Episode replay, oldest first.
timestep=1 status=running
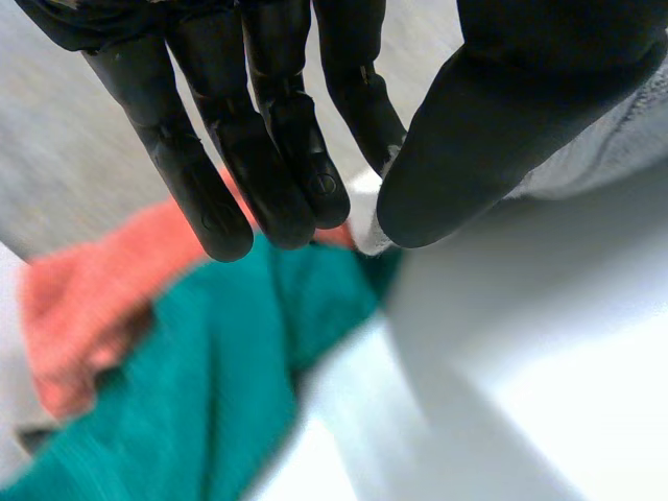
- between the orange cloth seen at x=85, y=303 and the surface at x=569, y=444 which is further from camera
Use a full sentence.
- Of the orange cloth seen at x=85, y=303 and the surface at x=569, y=444, the more distant from the viewpoint is the orange cloth seen at x=85, y=303.
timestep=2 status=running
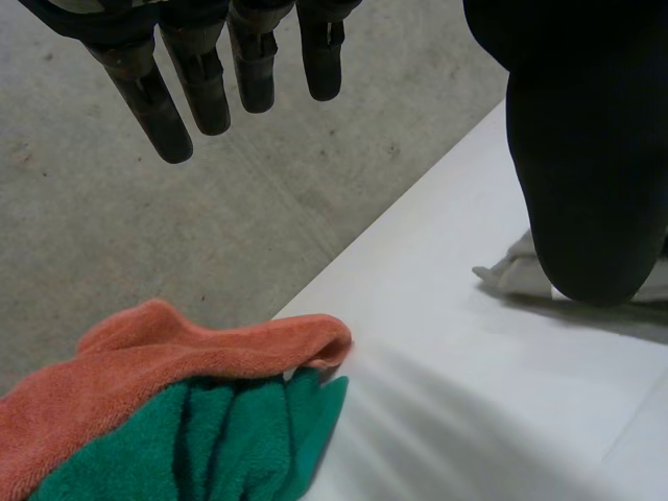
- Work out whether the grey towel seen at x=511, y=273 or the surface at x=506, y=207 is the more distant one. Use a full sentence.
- Checking the grey towel seen at x=511, y=273 against the surface at x=506, y=207, the farther from the camera turns out to be the surface at x=506, y=207.
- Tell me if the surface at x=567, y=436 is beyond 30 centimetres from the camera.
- No.
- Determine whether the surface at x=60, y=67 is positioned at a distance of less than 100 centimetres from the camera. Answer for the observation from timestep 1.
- Yes.
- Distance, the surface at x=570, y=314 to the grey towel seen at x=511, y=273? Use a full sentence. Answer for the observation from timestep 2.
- The vector from the surface at x=570, y=314 to the grey towel seen at x=511, y=273 has a length of 5.1 centimetres.
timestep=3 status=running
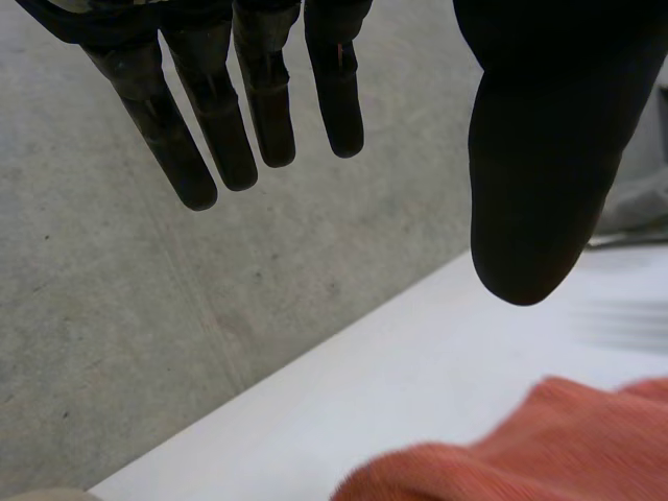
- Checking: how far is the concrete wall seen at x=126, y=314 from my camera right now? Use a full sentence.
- Along the camera's viewing axis, the concrete wall seen at x=126, y=314 is 56.3 centimetres out.
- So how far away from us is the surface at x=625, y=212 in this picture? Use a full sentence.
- Seen from the camera, the surface at x=625, y=212 lies at a depth of 52.5 centimetres.
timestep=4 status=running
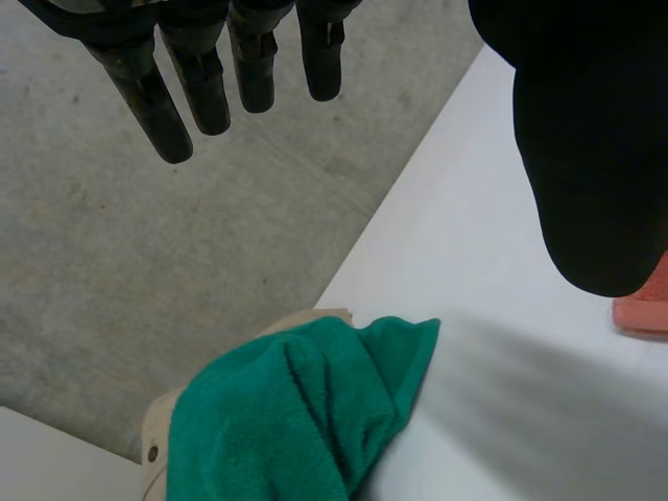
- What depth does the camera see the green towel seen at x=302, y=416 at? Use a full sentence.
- In camera coordinates, the green towel seen at x=302, y=416 has a depth of 30.6 centimetres.
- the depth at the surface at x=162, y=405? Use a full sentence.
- The depth of the surface at x=162, y=405 is 44.1 centimetres.
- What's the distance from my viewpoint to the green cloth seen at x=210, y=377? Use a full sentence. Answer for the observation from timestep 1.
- From the lens, the green cloth seen at x=210, y=377 is about 28.0 centimetres away.
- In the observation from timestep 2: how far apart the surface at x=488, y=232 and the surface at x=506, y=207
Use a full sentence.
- The distance from the surface at x=488, y=232 to the surface at x=506, y=207 is 4.2 centimetres.
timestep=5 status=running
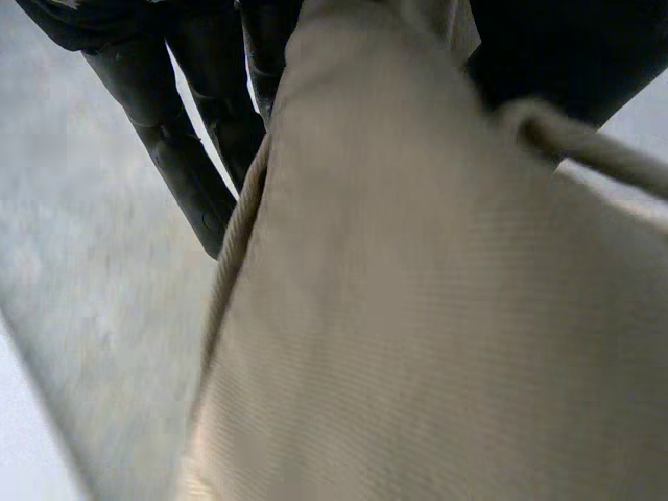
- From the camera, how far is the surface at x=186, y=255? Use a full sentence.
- The surface at x=186, y=255 appears at a camera distance of 59.0 centimetres.
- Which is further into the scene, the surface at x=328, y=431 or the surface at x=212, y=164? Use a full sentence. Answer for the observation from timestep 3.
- Of the surface at x=328, y=431 and the surface at x=212, y=164, the one with the larger depth is the surface at x=212, y=164.
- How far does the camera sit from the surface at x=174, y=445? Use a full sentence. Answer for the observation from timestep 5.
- The depth of the surface at x=174, y=445 is 48.1 centimetres.
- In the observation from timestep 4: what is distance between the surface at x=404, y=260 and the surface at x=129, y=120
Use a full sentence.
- In the real scene, the surface at x=404, y=260 and the surface at x=129, y=120 are separated by 46.8 centimetres, point to point.
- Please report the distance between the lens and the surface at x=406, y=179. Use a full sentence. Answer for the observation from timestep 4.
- The distance from the camera to the surface at x=406, y=179 is 72.0 centimetres.
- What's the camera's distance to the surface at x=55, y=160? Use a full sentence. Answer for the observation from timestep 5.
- The camera is separated from the surface at x=55, y=160 by 70.0 centimetres.
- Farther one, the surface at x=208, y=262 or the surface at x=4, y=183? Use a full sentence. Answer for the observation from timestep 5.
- Of the surface at x=208, y=262 and the surface at x=4, y=183, the camera is farther from the surface at x=4, y=183.
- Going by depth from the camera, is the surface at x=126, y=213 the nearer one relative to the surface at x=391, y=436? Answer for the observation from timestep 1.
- No.
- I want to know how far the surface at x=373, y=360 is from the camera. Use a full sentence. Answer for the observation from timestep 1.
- From where the picture was taken, the surface at x=373, y=360 is about 31.0 centimetres away.
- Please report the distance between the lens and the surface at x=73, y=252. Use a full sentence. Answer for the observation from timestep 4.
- Seen from the camera, the surface at x=73, y=252 lies at a depth of 61.9 centimetres.
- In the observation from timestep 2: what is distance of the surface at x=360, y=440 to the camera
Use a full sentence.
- Measured from the camera, the surface at x=360, y=440 is 29.2 centimetres away.
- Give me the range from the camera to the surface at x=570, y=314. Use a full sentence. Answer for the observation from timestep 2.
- Looking through the camera, the surface at x=570, y=314 is about 26.0 centimetres away.
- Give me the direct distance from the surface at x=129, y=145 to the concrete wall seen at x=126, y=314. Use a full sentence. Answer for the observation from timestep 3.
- The vector from the surface at x=129, y=145 to the concrete wall seen at x=126, y=314 has a length of 23.9 centimetres.
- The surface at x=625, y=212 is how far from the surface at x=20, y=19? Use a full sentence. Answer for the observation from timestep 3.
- The vector from the surface at x=20, y=19 to the surface at x=625, y=212 has a length of 82.0 centimetres.
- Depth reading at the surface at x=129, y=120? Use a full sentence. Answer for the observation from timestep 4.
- The picture puts the surface at x=129, y=120 at a depth of 62.6 centimetres.
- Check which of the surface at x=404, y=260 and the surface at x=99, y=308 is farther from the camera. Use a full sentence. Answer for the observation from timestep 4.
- Of the surface at x=404, y=260 and the surface at x=99, y=308, the one sitting further away is the surface at x=99, y=308.
